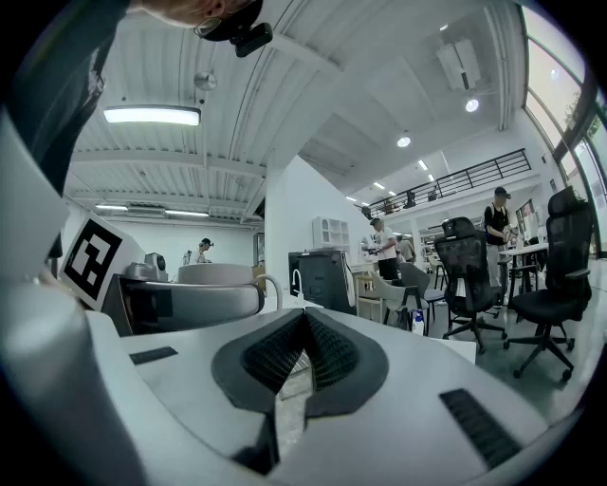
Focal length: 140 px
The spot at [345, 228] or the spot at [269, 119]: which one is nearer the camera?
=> spot at [269, 119]
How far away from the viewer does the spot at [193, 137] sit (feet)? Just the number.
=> 4.8
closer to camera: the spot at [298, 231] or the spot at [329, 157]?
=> spot at [298, 231]
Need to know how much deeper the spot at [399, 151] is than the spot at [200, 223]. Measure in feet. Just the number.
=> 2.2
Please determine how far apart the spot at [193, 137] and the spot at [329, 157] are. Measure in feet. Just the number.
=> 19.5
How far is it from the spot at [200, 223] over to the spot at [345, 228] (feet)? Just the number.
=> 14.9
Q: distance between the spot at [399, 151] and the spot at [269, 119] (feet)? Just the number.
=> 19.7
